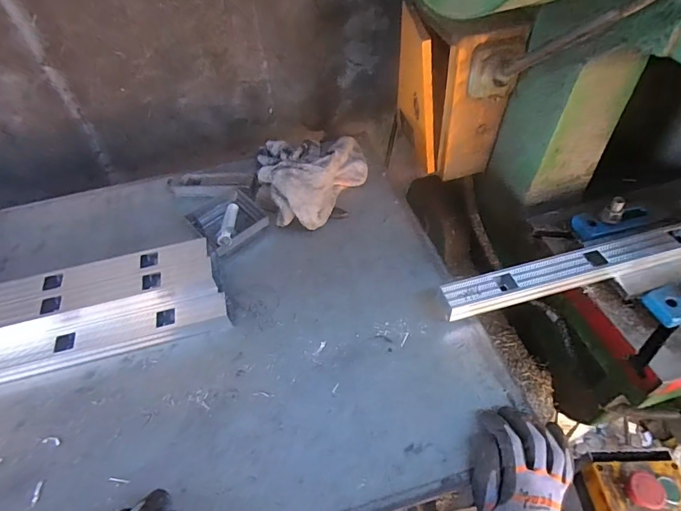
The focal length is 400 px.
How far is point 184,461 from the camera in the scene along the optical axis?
1.546 feet

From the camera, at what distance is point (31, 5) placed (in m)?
1.013

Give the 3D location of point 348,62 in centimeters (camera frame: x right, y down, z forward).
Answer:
(2.7, -62.9, 131.2)

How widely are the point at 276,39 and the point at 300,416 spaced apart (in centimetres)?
118.3

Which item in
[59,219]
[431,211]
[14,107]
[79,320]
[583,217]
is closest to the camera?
[79,320]

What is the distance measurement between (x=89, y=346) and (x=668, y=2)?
799 mm

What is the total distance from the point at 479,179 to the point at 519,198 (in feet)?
0.421

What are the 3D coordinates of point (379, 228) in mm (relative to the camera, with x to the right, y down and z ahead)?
(66, -45, 668)

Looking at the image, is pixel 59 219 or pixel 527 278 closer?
pixel 527 278

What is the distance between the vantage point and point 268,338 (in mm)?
562

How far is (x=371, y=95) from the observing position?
4.719ft

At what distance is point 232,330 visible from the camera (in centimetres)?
57.3

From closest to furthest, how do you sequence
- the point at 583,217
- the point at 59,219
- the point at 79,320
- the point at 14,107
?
the point at 79,320 < the point at 583,217 < the point at 59,219 < the point at 14,107

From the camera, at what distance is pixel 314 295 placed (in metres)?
0.595

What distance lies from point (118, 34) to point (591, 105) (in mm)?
1186

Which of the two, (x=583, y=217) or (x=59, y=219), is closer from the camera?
(x=583, y=217)

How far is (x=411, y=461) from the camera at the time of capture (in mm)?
453

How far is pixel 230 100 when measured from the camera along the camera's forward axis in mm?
1350

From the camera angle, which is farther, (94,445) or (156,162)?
(156,162)

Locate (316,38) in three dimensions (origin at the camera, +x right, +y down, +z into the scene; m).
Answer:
(-0.069, -0.644, 1.196)

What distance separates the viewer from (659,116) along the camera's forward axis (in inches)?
32.83

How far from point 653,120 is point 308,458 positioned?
945mm

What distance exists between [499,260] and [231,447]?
596mm
